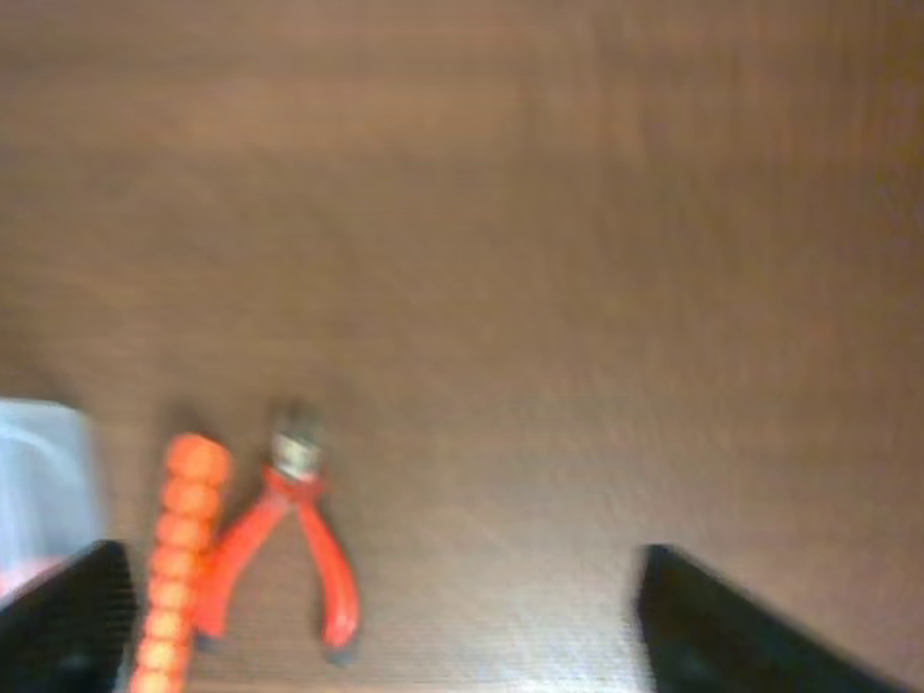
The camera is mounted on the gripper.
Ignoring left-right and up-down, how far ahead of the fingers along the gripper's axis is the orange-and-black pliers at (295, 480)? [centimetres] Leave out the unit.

15.6

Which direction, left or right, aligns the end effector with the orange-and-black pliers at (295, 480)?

left

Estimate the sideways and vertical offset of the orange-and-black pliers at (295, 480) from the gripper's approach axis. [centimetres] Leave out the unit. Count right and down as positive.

(-3.7, 9.9)

